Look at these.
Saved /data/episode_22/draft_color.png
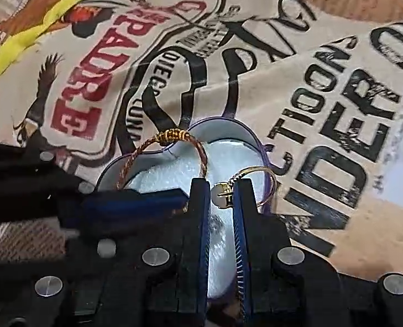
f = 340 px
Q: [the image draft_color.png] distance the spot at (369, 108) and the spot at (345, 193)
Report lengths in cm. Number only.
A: 6.2
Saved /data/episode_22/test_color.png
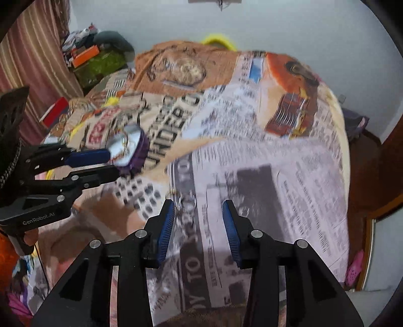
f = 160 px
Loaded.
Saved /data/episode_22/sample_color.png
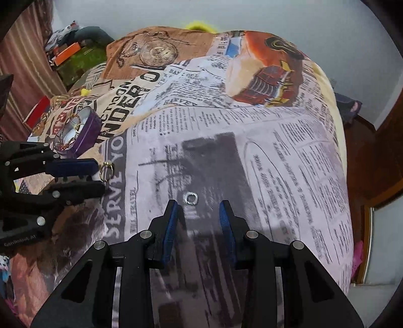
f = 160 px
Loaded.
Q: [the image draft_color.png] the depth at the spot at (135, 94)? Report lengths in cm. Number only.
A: 24.3
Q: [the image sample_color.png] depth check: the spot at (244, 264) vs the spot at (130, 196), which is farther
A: spot at (130, 196)
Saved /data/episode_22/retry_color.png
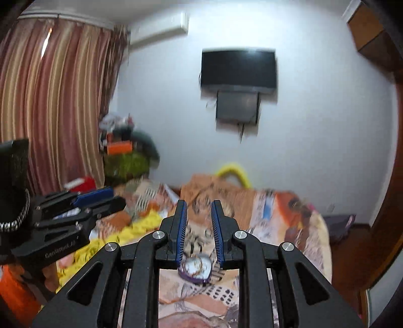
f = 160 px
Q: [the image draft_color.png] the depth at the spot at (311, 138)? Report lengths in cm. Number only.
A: 20.3
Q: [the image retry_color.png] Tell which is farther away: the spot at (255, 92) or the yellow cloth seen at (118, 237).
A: spot at (255, 92)
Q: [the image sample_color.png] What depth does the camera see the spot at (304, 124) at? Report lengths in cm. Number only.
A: 16.9
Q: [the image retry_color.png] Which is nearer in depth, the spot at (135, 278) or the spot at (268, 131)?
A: spot at (135, 278)
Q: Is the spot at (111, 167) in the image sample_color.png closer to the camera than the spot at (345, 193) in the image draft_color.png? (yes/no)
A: Yes
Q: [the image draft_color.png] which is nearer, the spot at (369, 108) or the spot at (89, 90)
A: spot at (369, 108)
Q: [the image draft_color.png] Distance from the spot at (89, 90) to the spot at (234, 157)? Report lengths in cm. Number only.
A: 12.3
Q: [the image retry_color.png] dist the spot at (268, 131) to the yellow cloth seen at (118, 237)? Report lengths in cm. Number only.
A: 141.6
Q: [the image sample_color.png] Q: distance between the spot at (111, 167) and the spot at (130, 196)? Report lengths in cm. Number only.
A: 3.7
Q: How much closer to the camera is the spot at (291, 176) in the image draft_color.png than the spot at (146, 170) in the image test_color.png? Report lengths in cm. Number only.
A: 5.3
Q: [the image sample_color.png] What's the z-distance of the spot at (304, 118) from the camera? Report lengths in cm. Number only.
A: 17.7
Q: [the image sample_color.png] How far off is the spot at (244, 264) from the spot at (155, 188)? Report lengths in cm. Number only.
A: 9.5
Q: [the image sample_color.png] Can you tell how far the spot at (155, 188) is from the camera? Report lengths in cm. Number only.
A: 13.2
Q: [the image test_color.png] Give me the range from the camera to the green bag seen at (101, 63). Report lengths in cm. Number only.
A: 104.8
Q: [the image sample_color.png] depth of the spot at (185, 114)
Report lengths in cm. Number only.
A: 17.0
